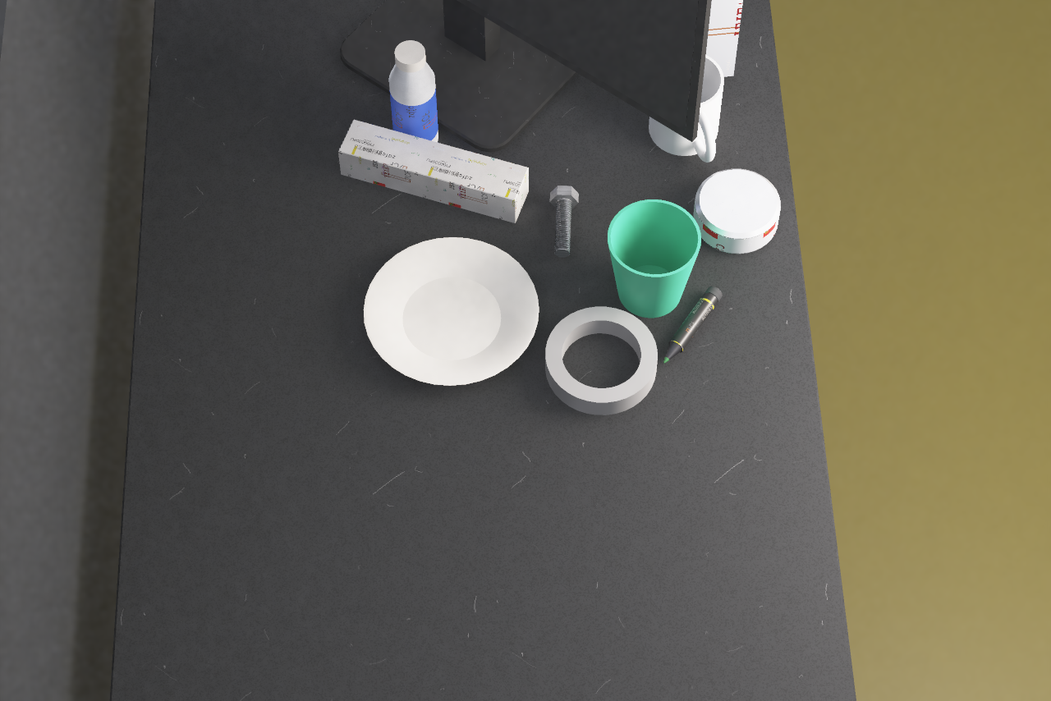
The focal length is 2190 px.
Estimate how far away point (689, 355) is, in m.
2.123
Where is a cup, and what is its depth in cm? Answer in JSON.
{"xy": [653, 251], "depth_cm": 215.7}
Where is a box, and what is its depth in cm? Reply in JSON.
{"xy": [433, 171], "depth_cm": 218.7}
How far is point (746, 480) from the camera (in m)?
2.052
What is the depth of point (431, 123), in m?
2.216
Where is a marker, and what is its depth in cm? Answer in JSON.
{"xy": [693, 322], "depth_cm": 212.4}
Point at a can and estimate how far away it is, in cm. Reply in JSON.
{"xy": [736, 211], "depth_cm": 216.8}
